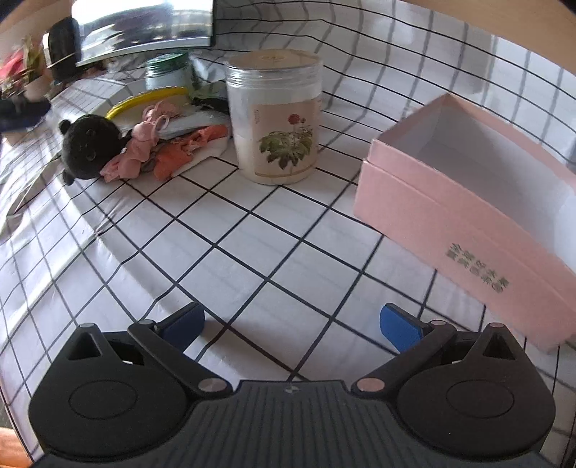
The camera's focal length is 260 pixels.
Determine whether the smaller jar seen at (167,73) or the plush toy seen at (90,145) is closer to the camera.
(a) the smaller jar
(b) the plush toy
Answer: b
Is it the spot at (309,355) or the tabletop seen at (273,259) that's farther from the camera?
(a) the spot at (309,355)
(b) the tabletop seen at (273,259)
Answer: b
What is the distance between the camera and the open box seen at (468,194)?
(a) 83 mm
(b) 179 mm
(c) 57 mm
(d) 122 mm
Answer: d
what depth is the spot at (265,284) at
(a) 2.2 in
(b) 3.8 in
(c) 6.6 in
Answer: c
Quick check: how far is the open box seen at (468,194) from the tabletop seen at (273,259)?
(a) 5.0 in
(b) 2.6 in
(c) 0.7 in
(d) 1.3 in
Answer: a
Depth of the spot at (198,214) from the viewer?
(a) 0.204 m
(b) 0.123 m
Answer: a
